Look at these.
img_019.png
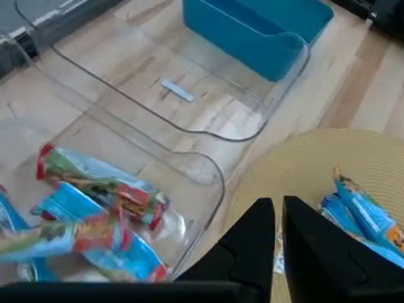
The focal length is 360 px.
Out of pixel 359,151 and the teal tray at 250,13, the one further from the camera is the teal tray at 250,13.
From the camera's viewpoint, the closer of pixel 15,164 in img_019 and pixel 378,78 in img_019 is pixel 15,164 in img_019.
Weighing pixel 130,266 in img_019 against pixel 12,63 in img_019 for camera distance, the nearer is pixel 130,266 in img_019.
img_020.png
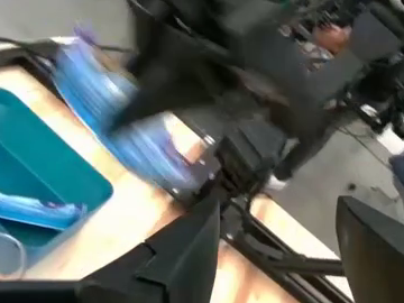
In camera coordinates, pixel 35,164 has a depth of 18.2 inches.
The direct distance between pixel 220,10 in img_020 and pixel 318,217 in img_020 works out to 95.9 inches.
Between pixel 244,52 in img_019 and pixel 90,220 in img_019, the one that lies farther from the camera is pixel 244,52 in img_019.
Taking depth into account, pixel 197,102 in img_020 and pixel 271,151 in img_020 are 11.0 inches apart.
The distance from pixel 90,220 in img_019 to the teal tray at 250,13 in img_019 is 15.7 inches.
